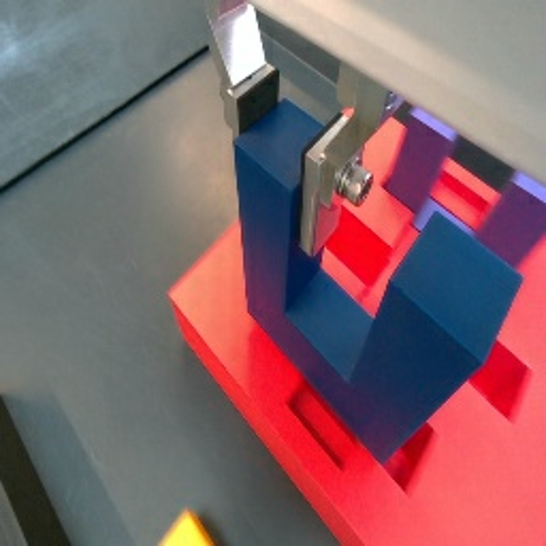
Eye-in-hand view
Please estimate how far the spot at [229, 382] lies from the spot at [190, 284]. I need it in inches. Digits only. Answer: 2.2
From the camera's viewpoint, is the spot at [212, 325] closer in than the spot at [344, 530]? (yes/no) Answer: no
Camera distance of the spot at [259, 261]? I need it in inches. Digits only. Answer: 6.8
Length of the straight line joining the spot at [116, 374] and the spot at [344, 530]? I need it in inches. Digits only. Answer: 7.1
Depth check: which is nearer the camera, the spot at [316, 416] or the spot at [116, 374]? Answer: spot at [316, 416]
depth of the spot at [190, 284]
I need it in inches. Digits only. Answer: 9.0
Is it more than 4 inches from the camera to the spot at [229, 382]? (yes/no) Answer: yes
